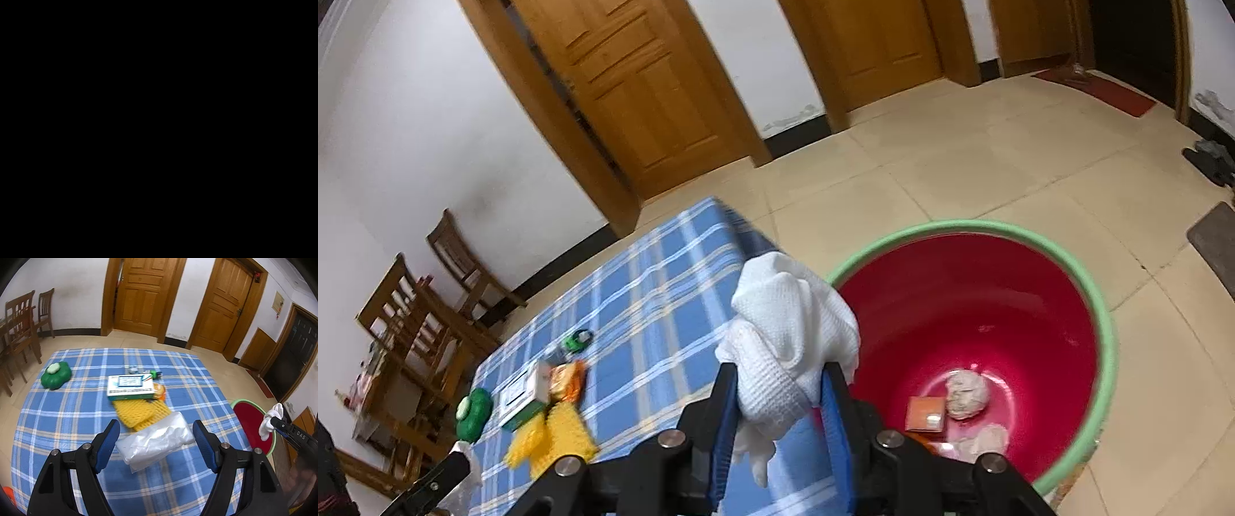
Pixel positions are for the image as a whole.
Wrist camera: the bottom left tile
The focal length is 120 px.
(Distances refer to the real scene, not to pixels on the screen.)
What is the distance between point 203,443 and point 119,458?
148mm

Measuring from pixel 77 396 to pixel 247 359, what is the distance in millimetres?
2641

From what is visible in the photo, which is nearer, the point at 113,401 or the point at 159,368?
the point at 113,401

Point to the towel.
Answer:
[265, 428]

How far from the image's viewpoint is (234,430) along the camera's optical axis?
0.809 ft

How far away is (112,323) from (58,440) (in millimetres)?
2099

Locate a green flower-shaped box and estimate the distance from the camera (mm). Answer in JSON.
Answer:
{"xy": [57, 376], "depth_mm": 221}

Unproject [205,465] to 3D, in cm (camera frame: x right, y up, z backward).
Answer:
(8.8, -14.2, -18.1)

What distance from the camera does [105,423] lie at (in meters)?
0.206

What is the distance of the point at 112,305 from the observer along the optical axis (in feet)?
4.830

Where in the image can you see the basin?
(246, 416)

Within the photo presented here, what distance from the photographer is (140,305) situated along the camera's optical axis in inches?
61.15

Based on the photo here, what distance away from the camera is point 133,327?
1825 millimetres

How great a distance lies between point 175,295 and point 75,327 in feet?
5.250

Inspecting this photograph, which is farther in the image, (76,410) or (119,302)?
(119,302)

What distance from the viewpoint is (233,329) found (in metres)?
1.763

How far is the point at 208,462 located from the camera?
0.068 metres

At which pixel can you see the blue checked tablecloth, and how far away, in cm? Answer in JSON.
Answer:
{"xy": [65, 416], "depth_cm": 19.0}

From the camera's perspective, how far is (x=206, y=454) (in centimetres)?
7.5

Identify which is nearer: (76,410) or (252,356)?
(76,410)

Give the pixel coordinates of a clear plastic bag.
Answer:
(157, 441)

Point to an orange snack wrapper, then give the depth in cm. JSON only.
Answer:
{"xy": [160, 390], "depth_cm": 26.3}

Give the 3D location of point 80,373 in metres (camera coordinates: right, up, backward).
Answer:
(-0.208, 0.043, -0.279)
